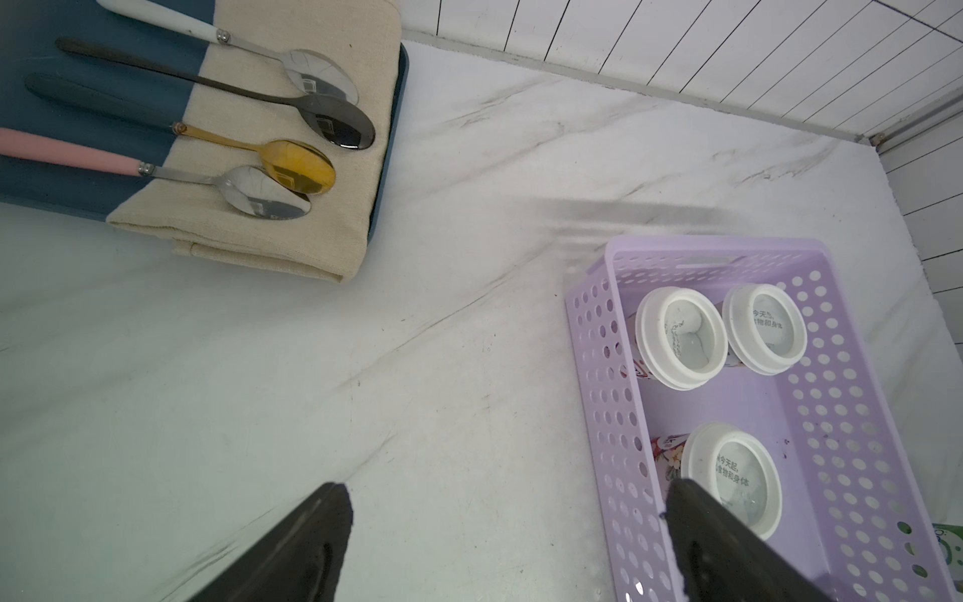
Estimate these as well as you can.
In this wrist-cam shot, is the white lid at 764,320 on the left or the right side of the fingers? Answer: Going by the photo, right.
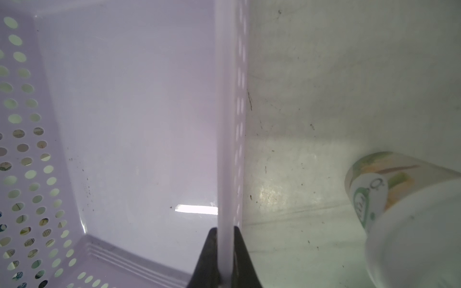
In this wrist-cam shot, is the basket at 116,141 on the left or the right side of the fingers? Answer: Going by the photo, left.
